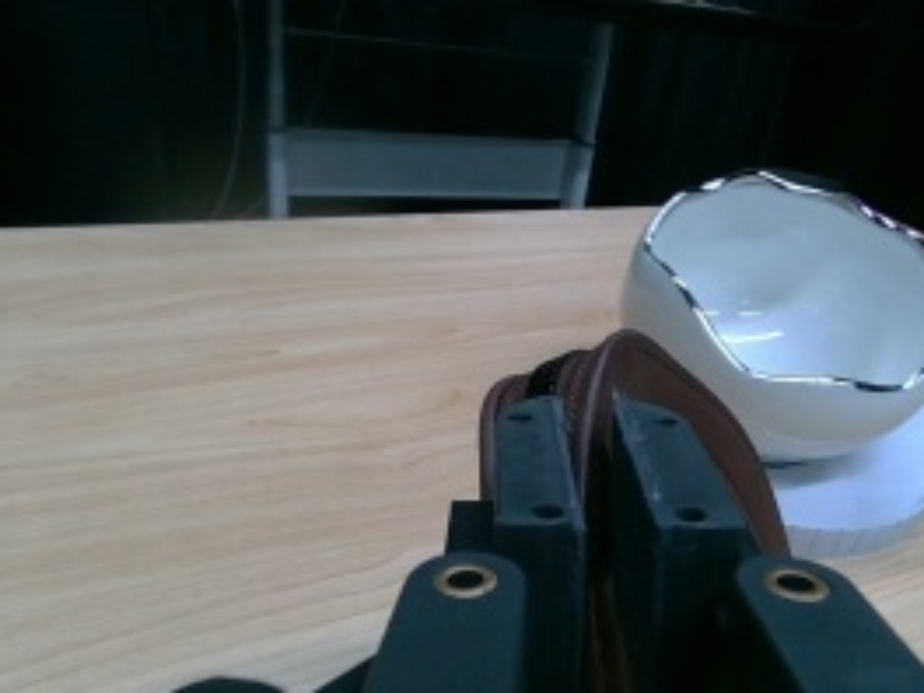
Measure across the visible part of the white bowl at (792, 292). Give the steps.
Real span ≈ 13.1 cm
Edges: (681, 193), (912, 413)
Span in the image = √((912 − 681)² + (413 − 193)²) = 319 px
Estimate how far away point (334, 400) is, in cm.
34.7
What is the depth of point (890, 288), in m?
0.342
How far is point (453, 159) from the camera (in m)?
1.831
